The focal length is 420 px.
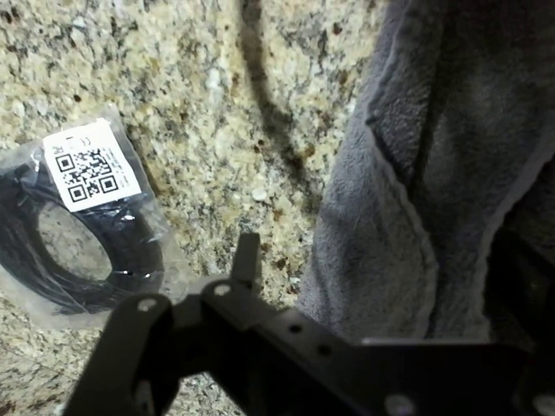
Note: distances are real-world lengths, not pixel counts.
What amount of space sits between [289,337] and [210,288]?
34mm

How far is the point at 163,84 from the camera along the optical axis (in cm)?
26.1

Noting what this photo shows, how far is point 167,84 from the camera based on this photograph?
260 mm

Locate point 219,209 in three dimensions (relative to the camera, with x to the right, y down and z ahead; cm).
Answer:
(-3.9, 0.1, 29.0)

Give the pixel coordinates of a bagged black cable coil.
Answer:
[71, 242]

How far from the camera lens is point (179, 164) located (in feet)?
0.929

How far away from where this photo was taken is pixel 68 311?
355 mm

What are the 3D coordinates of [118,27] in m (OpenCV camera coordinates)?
(-0.092, -0.106, 0.253)

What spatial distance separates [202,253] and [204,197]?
48 millimetres

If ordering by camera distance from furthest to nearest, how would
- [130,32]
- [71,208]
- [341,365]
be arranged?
[71,208]
[130,32]
[341,365]

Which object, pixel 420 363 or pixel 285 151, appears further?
pixel 285 151

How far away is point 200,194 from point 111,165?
0.059 meters

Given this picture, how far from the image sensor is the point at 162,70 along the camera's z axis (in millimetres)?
257

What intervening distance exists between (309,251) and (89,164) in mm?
153

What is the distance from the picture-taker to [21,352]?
44.9 centimetres

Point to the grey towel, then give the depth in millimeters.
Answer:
[377,260], 208 millimeters

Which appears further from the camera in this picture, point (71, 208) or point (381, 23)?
point (71, 208)

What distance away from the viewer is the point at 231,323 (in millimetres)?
102

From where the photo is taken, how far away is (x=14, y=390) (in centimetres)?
42.1
